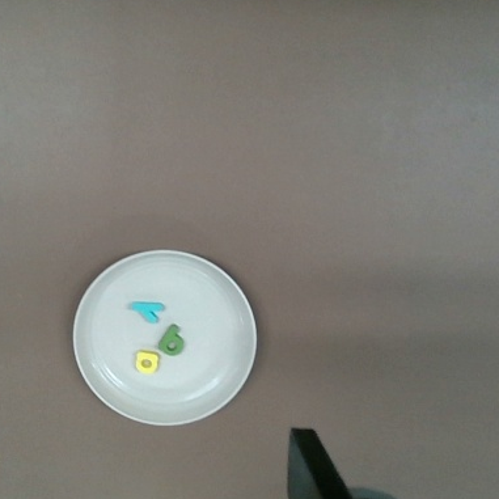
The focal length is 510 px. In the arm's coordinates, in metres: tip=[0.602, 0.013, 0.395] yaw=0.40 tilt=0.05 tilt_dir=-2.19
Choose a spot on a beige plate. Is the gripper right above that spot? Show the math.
Beige plate: at (207, 292)
Spot straight below the gripper: (178, 259)
Offset right in the picture ≈ 0.031 m
Offset up in the picture ≈ -0.038 m
Picture right, in the arm's axes = (cos(yaw), sin(yaw)) = (cos(0.40), sin(0.40)) = (0.921, 0.389)
Picture up, in the arm's axes = (-sin(yaw), cos(yaw)) = (-0.389, 0.921)
Move = offset right * picture right + offset up * picture up = 0.031 * (0.921, 0.389) + (-0.038) * (-0.389, 0.921) = (0.043, -0.023) m
New position = tip + move = (0.602, 0.013) + (0.043, -0.023) = (0.645, -0.010) m
Distance to move = sqrt(0.043^2 + (-0.023)^2) = 0.049 m
Lined up (within 0.02 m)? 0.049 >= 0.02, so no
